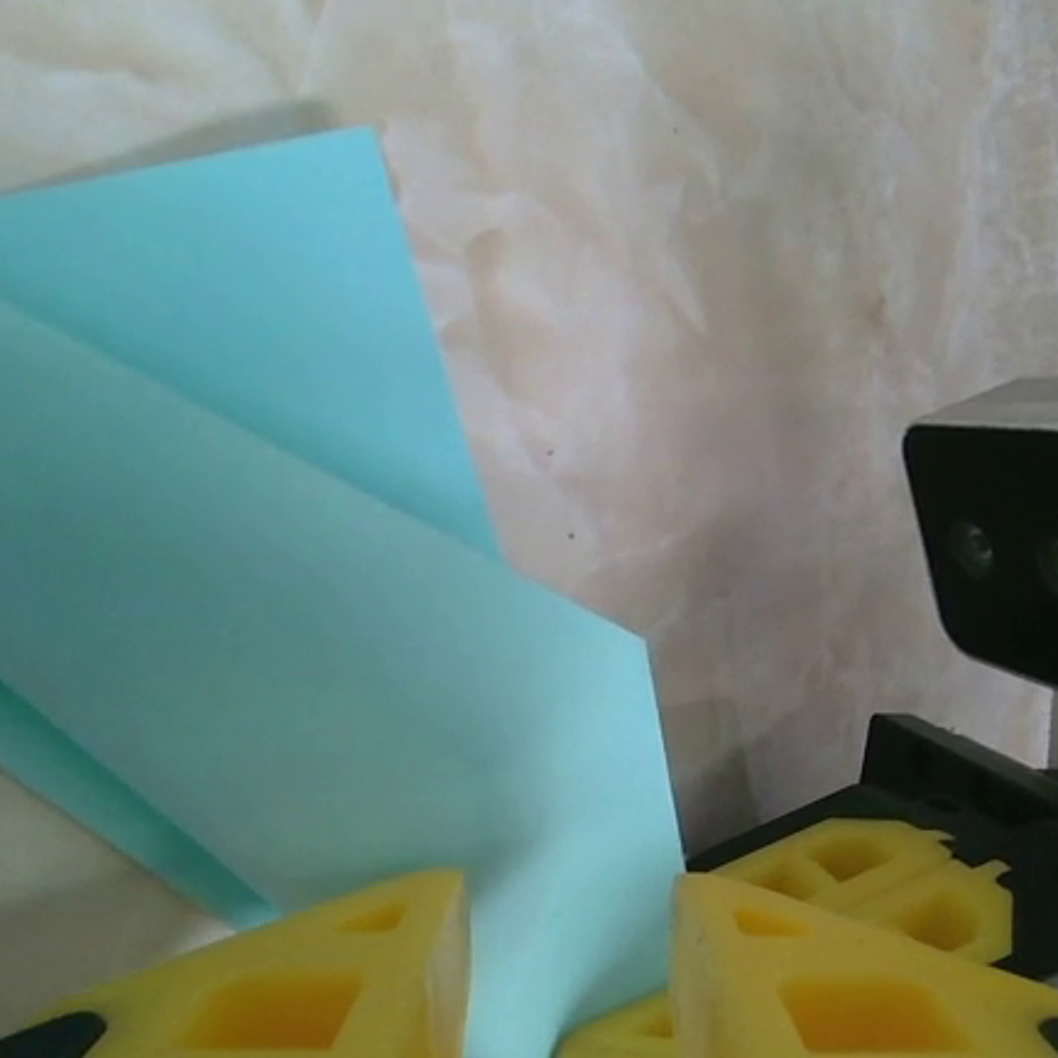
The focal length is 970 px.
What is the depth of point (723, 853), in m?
0.138
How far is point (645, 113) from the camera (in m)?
0.155
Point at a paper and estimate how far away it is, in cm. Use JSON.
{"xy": [131, 569], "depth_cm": 8.2}
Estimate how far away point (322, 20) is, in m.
0.106
